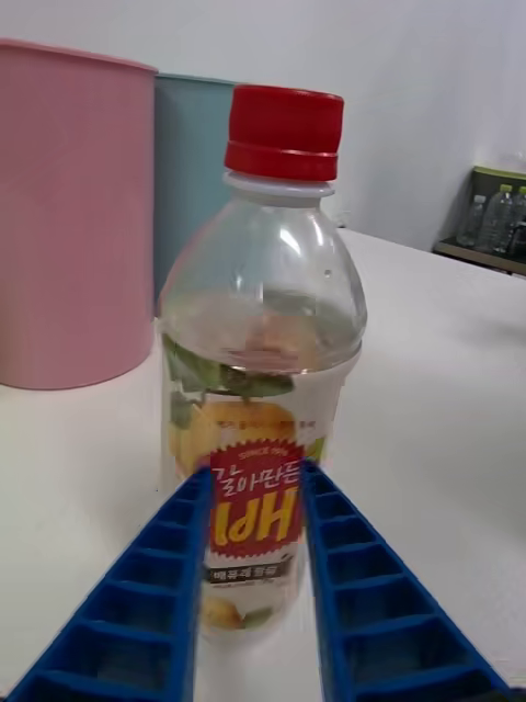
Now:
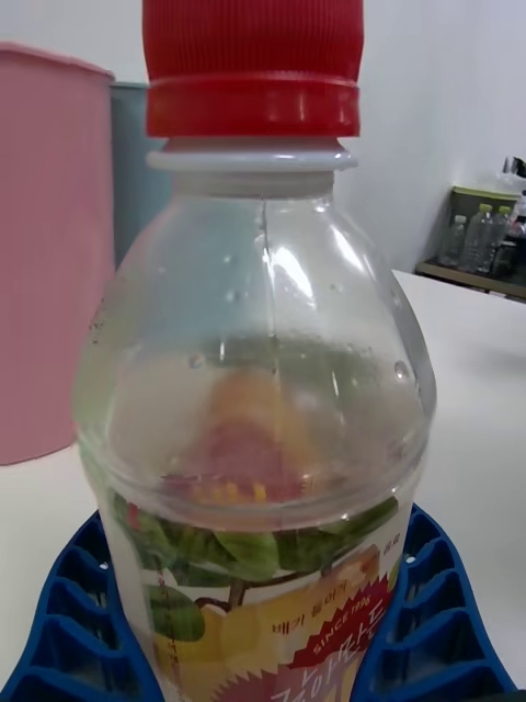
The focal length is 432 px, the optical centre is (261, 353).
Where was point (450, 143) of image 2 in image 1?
[472, 122]
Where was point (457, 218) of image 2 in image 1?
[477, 198]
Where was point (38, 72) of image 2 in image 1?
[105, 73]
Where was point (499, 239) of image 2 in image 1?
[517, 220]
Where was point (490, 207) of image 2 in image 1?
[510, 188]
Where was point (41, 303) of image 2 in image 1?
[98, 256]
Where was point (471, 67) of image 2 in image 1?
[497, 44]
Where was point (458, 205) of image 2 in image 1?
[478, 185]
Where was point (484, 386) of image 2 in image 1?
[473, 348]
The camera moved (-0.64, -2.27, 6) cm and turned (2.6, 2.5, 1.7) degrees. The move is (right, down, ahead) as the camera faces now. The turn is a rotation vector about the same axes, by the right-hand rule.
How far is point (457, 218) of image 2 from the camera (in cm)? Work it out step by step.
In image 1: (477, 198)
Lens distortion: small
Without the rotation = (477, 198) rotated by (-2.6, -2.5, -1.7) degrees = (447, 217)
Shift in x = 447 - 457 = -10 px
Pixels from centre = 447 - 261 = 186 px
Depth = (focal length · move right - pixels from centre · move ahead) / shift = (432 · (-0.64) - 186 · 6) / (-10) = (-276.48 - 1116) / (-10) = -1392.48 / (-10) = 139.2 cm
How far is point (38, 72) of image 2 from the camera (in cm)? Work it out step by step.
In image 1: (105, 73)
Lens distortion: small
Without the rotation = (105, 73) rotated by (-2.6, -2.5, -1.7) degrees = (80, 101)
Shift in x = 80 - 38 = 42 px
Pixels from centre = 80 - 261 = -181 px
Depth = (focal length · move right - pixels from centre · move ahead) / shift = (432 · (-0.64) - (-181) · 6) / 42 = (-276.48 - (-1086)) / 42 = 809.52 / 42 = 19.3 cm
